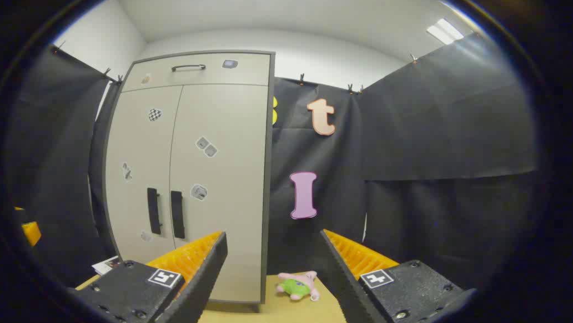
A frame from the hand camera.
> camera to the plush toy seen at column 298, row 286 distance pls
Round it. Reply in plain English.
The range from the camera to the plush toy seen at column 298, row 286 is 0.59 m.
> distance from camera to pixel column 277, row 210? Round it. Reply in plain English.
Relative to the camera, pixel column 277, row 210 sits at a depth of 0.97 m.
> What's the range from the camera to pixel column 211, row 107? Round it. Reply in plain English.
The distance between the lens and pixel column 211, row 107 is 0.43 m.
